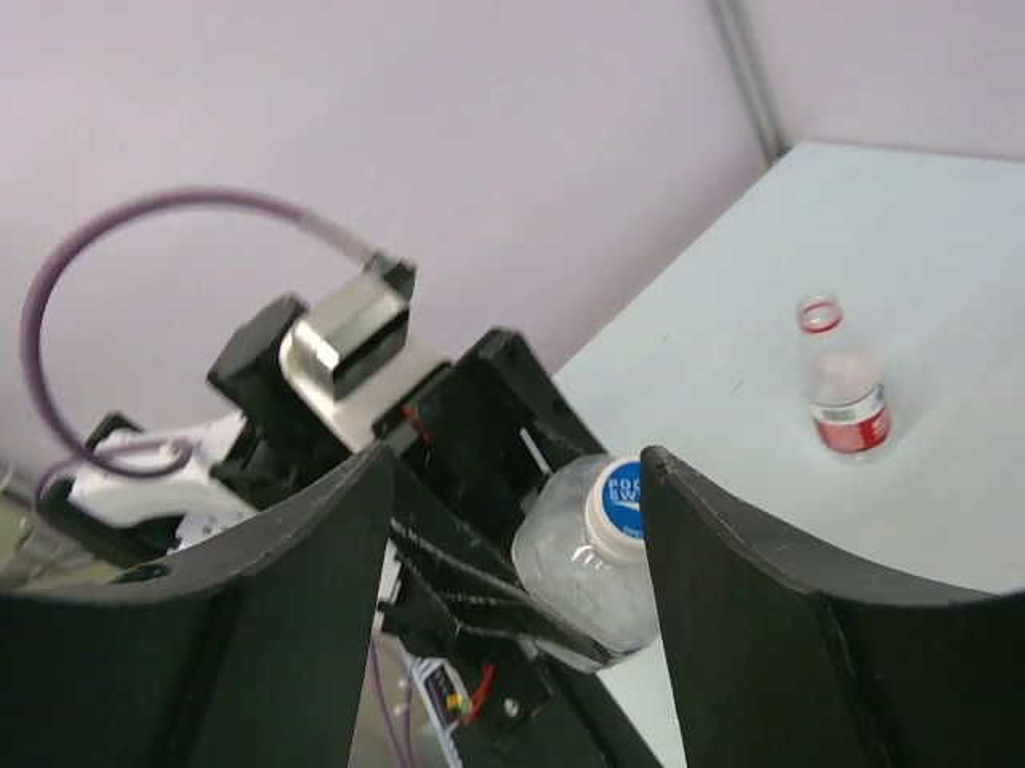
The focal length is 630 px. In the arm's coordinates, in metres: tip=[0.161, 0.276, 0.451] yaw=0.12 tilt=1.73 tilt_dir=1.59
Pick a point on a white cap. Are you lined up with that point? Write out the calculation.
White cap: at (614, 527)
Where the gripper would land if it went straight down: below the image
Gap right in the image: about 0.003 m
Gap up in the image: about 0.013 m
Image right, in the arm's axes = (cos(yaw), sin(yaw)) = (cos(0.12), sin(0.12)) = (0.993, 0.120)
Image up, in the arm's axes = (-sin(yaw), cos(yaw)) = (-0.120, 0.993)
Move = gap right * image right + gap up * image up = 0.003 * (0.993, 0.120) + 0.013 * (-0.120, 0.993) = (0.001, 0.013) m
Target = tip + move = (0.161, 0.276) + (0.001, 0.013) = (0.162, 0.289) m
Distance to move = sqrt(0.001^2 + 0.013^2) = 0.013 m
Lined up (within 0.02 m)? 0.013 < 0.02, so yes
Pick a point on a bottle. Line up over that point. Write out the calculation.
Bottle: at (844, 392)
Where the gripper would land if it went straight down: below the image
Gap right in the image: about 0.107 m
Gap up in the image: about 0.274 m
Image right, in the arm's axes = (cos(yaw), sin(yaw)) = (cos(0.12), sin(0.12)) = (0.993, 0.120)
Image up, in the arm's axes = (-sin(yaw), cos(yaw)) = (-0.120, 0.993)
Move = gap right * image right + gap up * image up = 0.107 * (0.993, 0.120) + 0.274 * (-0.120, 0.993) = (0.073, 0.285) m
Target = tip + move = (0.161, 0.276) + (0.073, 0.285) = (0.234, 0.561) m
Distance to move = sqrt(0.073^2 + 0.285^2) = 0.294 m
Lined up before the move (within 0.02 m)? 0.294 >= 0.02, so no
